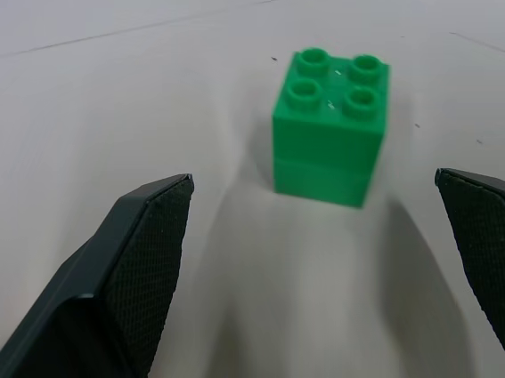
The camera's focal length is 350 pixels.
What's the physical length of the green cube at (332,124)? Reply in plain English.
Estimated 0.047 meters.

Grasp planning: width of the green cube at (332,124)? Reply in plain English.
My estimate is 0.031 meters.

